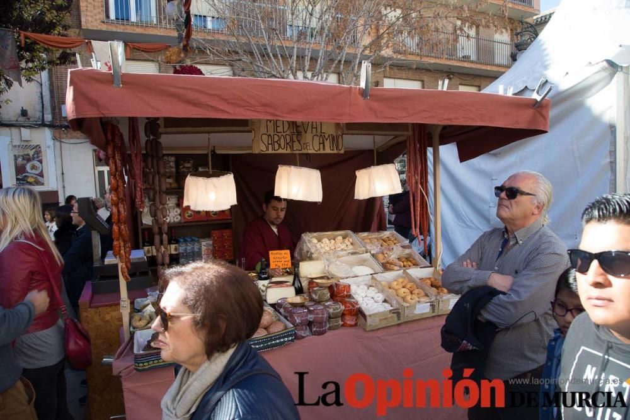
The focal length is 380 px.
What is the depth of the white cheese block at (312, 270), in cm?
348.8
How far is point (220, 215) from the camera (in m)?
5.67
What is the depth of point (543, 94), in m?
2.99
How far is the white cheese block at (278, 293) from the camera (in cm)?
320.7
